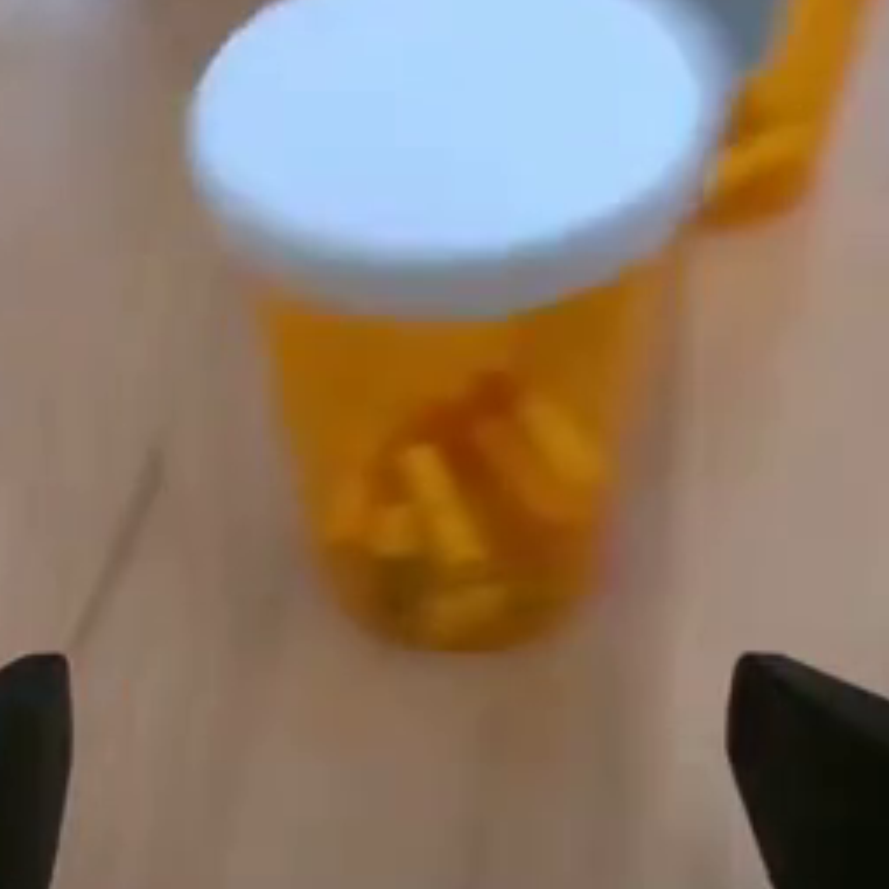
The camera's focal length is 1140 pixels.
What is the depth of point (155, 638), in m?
0.145
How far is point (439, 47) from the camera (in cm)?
10.1
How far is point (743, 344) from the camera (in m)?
0.162
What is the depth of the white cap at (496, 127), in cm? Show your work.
Actual span ≈ 4.4 cm
Opposite edges: (190, 127), (719, 127)
Span in pixels = 719 − 190 = 529 px
Distance = focal length × actual span / span in pixels = 1140 × 4.4 / 529 = 9.5 cm
